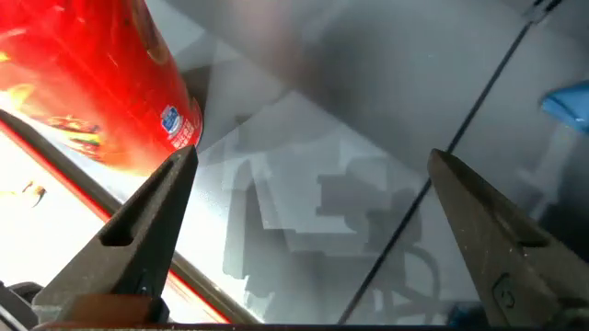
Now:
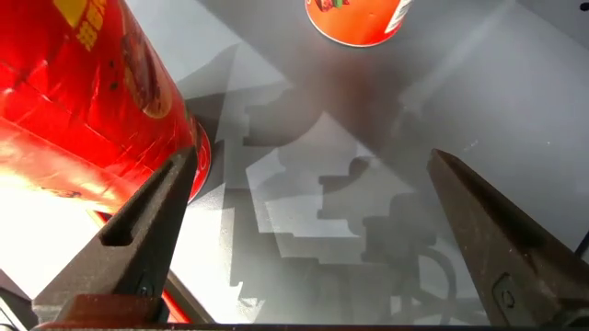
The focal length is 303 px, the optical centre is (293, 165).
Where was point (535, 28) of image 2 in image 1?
out of view
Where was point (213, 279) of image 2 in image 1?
hidden
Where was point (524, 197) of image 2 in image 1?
[438, 111]
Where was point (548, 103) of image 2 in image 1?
[454, 33]
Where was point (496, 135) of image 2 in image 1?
[410, 63]
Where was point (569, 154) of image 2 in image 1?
[474, 73]
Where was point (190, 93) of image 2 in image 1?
hidden
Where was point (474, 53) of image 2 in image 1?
out of view
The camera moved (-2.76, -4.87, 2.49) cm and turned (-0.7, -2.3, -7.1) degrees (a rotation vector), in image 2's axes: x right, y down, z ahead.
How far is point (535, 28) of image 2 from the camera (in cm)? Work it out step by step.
In image 1: out of view, so can't triangulate
Depth ≈ 22.1 cm
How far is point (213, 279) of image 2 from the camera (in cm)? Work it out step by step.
In image 1: hidden, so can't triangulate
Depth ≈ 16.9 cm
